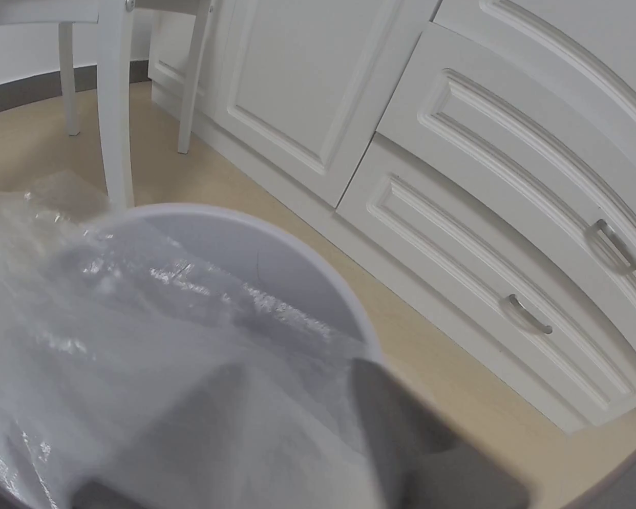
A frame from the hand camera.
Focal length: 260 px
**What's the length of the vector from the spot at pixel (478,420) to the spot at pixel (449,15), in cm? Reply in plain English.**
Just about 65.7cm.

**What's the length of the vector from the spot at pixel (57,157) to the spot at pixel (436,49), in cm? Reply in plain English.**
Just about 79.6cm.

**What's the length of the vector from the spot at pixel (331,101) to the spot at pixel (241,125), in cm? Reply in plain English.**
Just about 24.3cm.

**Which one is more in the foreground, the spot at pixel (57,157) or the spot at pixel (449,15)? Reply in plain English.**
The nearer one is the spot at pixel (449,15).

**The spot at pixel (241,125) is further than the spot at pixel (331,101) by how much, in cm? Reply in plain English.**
Just about 13.5cm.

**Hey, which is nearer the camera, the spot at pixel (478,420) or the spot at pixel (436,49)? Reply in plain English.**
It looks like the spot at pixel (436,49) is nearer.

